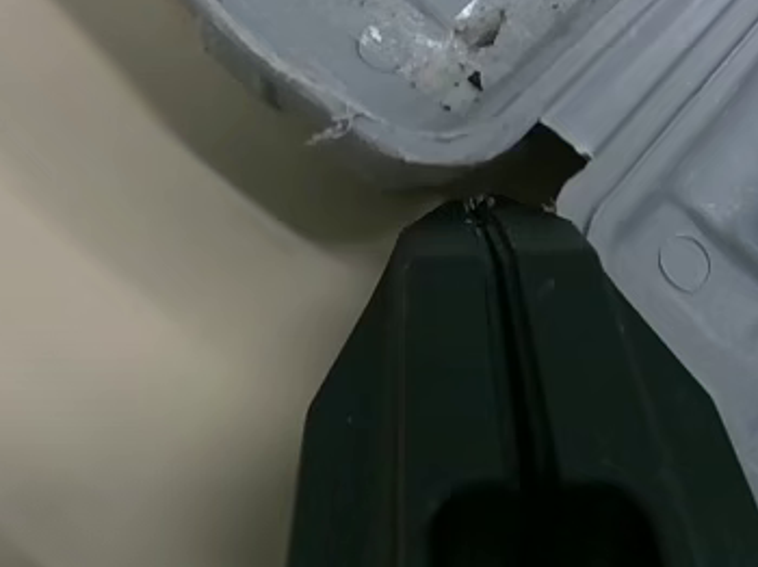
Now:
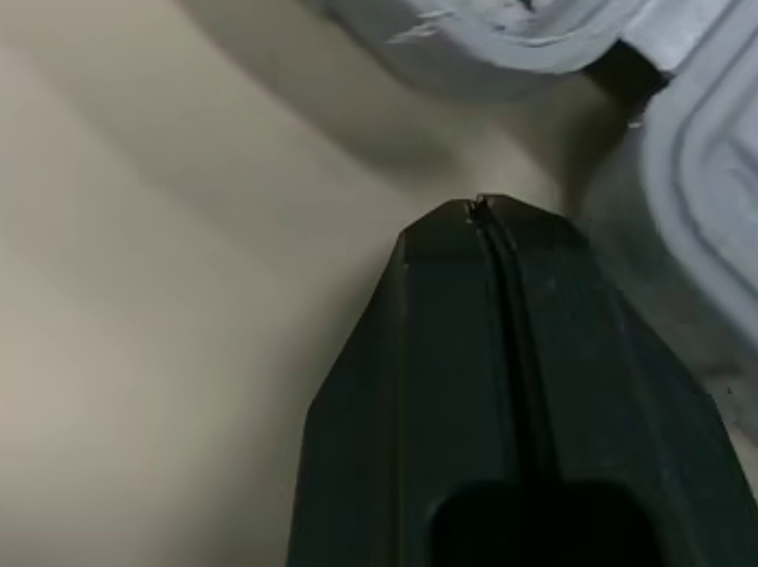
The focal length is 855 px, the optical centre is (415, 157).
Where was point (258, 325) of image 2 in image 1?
[208, 401]
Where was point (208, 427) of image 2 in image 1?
[158, 496]
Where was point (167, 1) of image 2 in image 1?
[135, 100]
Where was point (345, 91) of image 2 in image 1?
[298, 176]
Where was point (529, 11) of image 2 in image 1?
[476, 90]
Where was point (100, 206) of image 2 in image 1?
[68, 294]
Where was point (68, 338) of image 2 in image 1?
[34, 415]
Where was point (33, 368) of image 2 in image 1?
[3, 443]
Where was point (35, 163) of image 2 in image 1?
[11, 256]
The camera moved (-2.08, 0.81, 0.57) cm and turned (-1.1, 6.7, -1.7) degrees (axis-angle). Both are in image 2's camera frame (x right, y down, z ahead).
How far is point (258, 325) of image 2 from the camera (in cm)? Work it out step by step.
Same point in image 1: (208, 401)
Lens distortion: small
Without the rotation = (208, 401) rotated by (1.1, -6.7, 1.7) degrees = (93, 384)
Parallax in x = 93 - 258 = -165 px
Pixels from centre = 93 - 415 = -322 px
Depth = (focal length · move right - pixels from centre · move ahead) / parallax = (855 · (-2.08) - (-322) · 0.57) / (-165) = (-1778.4 - (-183.54)) / (-165) = -1594.86 / (-165) = 9.7 cm
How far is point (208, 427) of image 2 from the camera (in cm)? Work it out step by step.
Same point in image 1: (158, 496)
Lens distortion: small
Without the rotation = (158, 496) rotated by (1.1, -6.7, 1.7) degrees = (37, 482)
Parallax in x = 37 - 208 = -171 px
Pixels from centre = 37 - 415 = -378 px
Depth = (focal length · move right - pixels from centre · move ahead) / parallax = (855 · (-2.08) - (-378) · 0.57) / (-171) = (-1778.4 - (-215.46)) / (-171) = -1562.94 / (-171) = 9.1 cm
